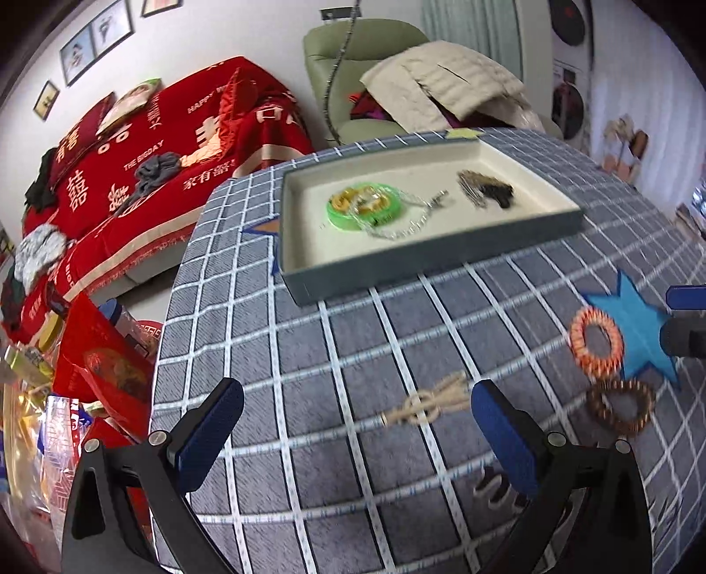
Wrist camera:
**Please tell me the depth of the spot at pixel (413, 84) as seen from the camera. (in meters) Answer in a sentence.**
Relative to the camera, the spot at pixel (413, 84) sits at a depth of 0.589 meters.

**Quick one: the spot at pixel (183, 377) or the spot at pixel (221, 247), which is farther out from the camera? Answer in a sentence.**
Between the spot at pixel (221, 247) and the spot at pixel (183, 377), the one lying at greater depth is the spot at pixel (221, 247).

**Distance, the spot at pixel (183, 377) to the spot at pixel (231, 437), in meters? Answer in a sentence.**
The Euclidean distance from the spot at pixel (183, 377) to the spot at pixel (231, 437) measures 0.071 meters.

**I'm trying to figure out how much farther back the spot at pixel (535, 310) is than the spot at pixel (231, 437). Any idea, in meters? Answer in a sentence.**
The distance from the camera to the spot at pixel (535, 310) exceeds that to the spot at pixel (231, 437) by 0.024 meters.

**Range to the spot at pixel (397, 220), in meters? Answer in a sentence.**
The spot at pixel (397, 220) is at a depth of 0.251 meters.

